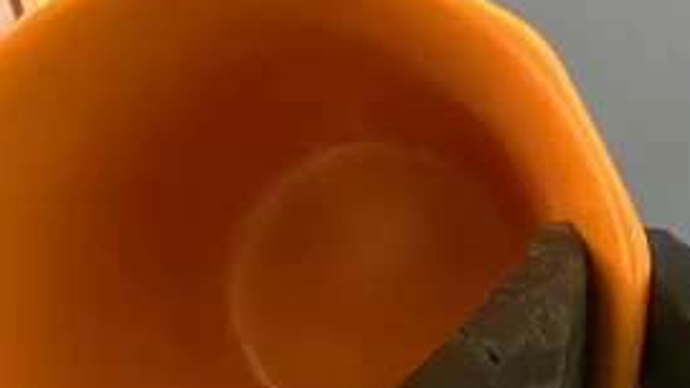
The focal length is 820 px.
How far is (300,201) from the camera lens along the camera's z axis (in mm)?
154

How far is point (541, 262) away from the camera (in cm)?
9.0

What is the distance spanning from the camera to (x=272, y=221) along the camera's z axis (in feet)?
0.506

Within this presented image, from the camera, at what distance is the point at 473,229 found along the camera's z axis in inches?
5.86

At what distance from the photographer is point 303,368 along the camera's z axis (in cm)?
15.4

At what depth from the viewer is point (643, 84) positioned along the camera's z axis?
0.764ft

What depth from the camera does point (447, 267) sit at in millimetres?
150

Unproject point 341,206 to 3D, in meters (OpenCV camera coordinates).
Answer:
(0.000, 0.002, 0.153)

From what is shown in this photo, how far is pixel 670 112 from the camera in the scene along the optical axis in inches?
9.15

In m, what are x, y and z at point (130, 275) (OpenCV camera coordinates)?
(-0.032, 0.012, 0.139)

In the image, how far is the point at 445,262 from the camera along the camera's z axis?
0.150 m
